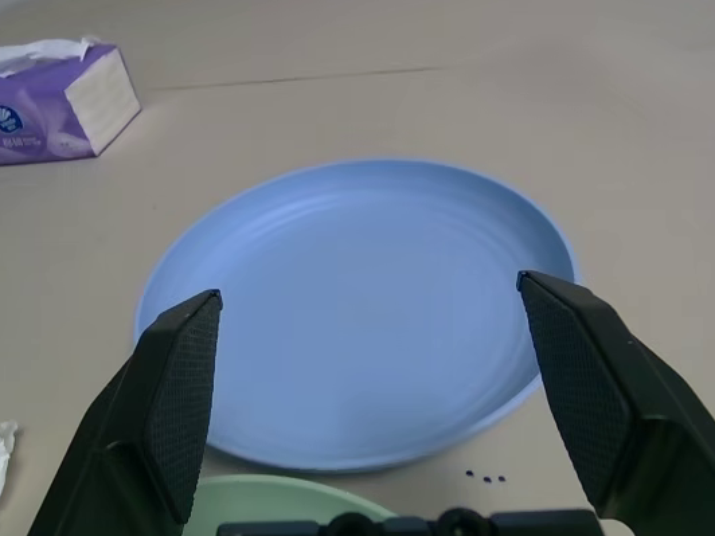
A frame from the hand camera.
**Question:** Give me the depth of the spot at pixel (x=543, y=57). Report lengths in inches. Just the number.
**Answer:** 18.2

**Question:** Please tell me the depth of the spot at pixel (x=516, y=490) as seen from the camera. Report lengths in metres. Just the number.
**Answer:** 0.171

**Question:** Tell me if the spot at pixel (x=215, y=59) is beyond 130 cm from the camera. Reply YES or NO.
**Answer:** NO

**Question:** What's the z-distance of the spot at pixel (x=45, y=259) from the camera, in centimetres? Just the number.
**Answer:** 31.9

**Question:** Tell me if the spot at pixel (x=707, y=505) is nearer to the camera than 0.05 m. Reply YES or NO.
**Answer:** NO

